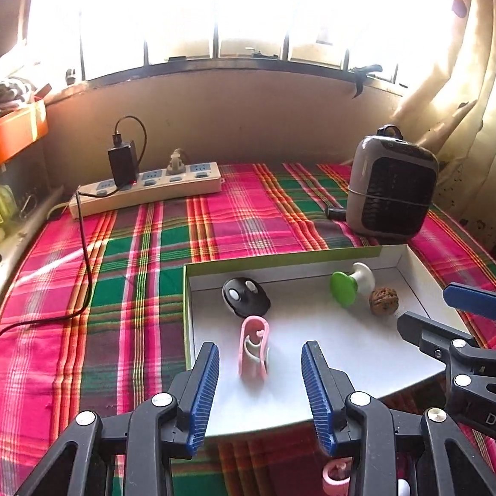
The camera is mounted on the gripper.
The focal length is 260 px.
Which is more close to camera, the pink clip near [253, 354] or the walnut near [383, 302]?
The pink clip, I think.
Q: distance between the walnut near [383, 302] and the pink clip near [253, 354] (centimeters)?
Approximately 12.7cm.
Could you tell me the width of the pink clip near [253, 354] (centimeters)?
Maybe 2.2cm.
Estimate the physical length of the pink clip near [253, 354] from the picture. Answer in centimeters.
Probably 4.8cm.
